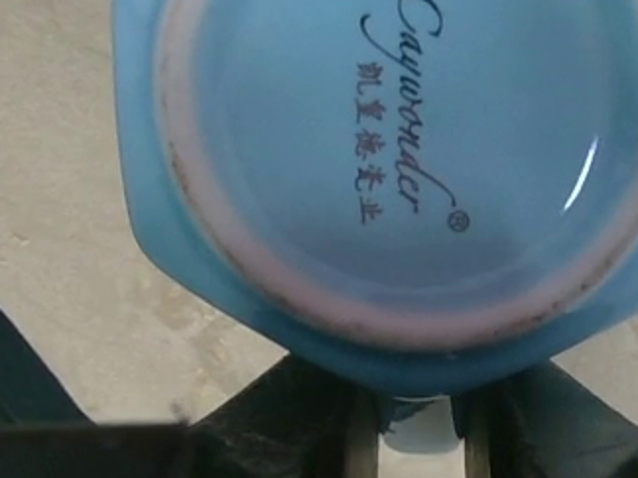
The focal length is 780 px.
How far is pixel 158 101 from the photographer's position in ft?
0.24

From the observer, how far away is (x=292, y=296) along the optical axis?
7.5cm

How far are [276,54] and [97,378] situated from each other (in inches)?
6.96

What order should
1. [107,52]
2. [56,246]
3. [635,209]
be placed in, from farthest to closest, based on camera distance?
[56,246], [107,52], [635,209]

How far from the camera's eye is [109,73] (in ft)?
0.63

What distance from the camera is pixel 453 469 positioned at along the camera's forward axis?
22.2cm

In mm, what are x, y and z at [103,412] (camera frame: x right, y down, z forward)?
(-60, 49, 233)

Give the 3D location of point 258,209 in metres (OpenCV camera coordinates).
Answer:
(-0.005, -0.003, 0.075)

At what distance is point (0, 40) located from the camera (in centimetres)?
19.4

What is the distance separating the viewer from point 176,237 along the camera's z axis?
0.08 meters

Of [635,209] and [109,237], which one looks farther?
[109,237]

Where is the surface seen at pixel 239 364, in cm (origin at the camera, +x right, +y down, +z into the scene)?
(-2.1, 3.4, 21.9)

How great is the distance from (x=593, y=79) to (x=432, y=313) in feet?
0.09

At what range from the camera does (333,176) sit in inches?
2.88

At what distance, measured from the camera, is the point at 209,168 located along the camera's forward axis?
2.91 inches

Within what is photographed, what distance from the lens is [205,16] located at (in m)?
0.07

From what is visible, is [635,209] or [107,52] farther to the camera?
[107,52]

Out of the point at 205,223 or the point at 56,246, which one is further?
the point at 56,246

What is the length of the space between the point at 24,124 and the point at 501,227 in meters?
0.16

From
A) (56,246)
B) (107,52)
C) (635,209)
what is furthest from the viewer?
(56,246)

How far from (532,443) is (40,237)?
0.560ft

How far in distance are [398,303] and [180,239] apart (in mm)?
22

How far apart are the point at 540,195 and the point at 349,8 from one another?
24 mm
